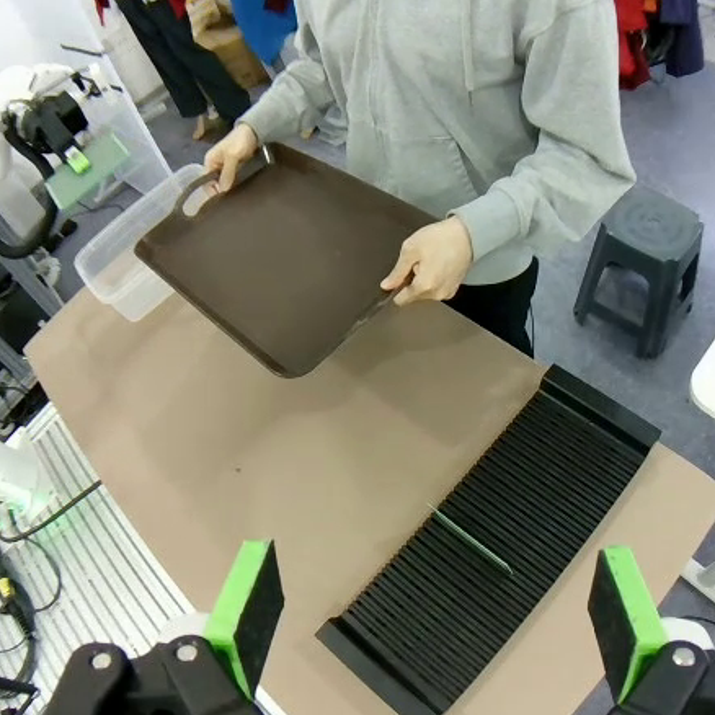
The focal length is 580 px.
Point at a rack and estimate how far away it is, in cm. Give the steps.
Position in the image: (528, 492)
Endpoints: (444, 499), (548, 590)
Size in the image = sqrt((548 - 444)^2 + (590 - 499)^2) = 138 px
Actual size: about 17.7 cm
Distance from the camera = focal length * actual size / size in the image = 580 * 17.7 / 138 = 74.4 cm
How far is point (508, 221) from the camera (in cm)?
68.1
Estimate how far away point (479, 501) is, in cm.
73.8
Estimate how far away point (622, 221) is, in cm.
159.1
